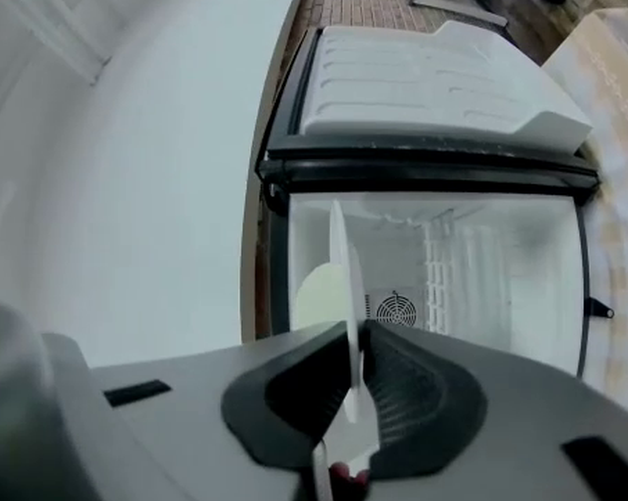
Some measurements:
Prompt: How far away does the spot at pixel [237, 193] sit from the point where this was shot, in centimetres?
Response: 55.2 centimetres

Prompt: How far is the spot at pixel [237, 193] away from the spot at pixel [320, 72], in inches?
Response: 15.5 inches

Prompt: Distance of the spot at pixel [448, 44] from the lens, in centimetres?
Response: 24.2 centimetres

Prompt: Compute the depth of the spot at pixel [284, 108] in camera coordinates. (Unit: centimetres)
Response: 19.3 centimetres

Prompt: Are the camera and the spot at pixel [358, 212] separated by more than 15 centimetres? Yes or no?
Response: yes

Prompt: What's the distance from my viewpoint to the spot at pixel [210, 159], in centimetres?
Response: 57.6 centimetres

